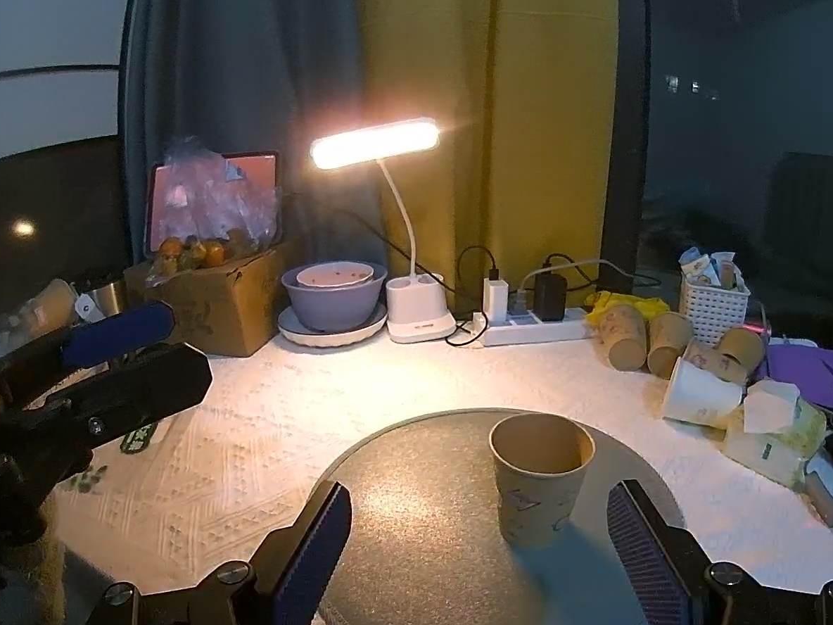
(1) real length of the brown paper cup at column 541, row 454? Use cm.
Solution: 9.5cm
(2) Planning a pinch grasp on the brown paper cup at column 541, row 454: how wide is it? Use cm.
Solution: 5.8cm
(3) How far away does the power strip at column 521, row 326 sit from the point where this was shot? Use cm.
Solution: 63.1cm
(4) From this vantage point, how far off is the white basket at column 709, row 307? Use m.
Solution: 0.554m
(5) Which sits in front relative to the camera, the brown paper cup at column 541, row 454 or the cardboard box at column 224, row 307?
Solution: the brown paper cup
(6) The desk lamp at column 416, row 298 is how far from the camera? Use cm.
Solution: 64.8cm
